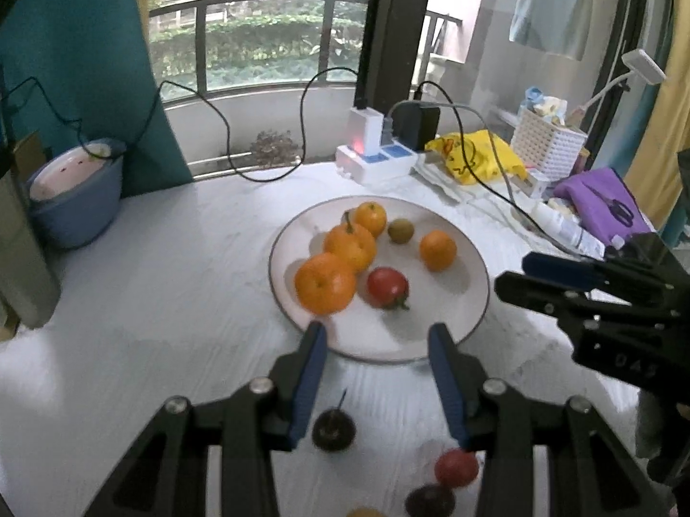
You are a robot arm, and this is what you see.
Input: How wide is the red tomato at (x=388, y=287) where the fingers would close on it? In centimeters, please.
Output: about 3.1 centimetres
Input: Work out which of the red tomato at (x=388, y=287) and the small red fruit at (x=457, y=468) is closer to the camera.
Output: the small red fruit
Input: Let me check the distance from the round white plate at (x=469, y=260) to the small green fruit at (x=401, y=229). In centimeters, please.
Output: about 6.8 centimetres
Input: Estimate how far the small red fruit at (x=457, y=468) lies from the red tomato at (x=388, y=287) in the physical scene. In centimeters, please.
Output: about 13.3 centimetres
